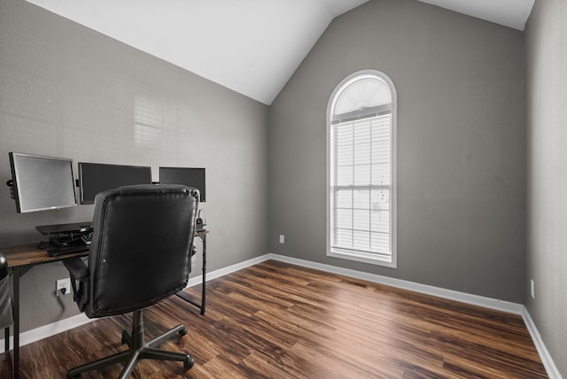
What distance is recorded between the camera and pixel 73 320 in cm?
219

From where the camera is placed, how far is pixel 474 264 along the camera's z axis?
2.58m

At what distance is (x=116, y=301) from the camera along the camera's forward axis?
1.36m

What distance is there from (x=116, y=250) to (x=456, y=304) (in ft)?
10.0

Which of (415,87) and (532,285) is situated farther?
(415,87)

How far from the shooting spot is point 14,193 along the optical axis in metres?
1.60

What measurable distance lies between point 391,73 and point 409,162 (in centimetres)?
112

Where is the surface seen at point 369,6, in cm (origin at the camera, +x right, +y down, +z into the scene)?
(110, -233, 323)

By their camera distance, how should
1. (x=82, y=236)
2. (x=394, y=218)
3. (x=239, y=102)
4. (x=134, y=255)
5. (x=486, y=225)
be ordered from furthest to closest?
(x=239, y=102)
(x=394, y=218)
(x=486, y=225)
(x=82, y=236)
(x=134, y=255)

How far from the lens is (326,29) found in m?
3.65

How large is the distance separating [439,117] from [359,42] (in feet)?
4.79

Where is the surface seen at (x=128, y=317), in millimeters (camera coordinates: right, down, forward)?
(-1442, 1194, 2367)

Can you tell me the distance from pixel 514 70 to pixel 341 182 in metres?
2.07

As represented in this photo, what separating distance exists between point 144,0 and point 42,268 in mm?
2462

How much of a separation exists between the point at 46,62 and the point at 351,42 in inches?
128

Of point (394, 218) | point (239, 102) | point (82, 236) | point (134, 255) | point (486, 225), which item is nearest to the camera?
point (134, 255)

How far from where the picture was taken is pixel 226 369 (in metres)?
1.68

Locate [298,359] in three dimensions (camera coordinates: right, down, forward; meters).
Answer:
(0.10, 1.19, 1.78)

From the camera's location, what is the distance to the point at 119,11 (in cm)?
228

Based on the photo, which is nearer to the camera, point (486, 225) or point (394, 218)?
point (486, 225)

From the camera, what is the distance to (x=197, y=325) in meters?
2.20

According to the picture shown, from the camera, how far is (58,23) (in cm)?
210

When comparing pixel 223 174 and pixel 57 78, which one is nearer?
pixel 57 78
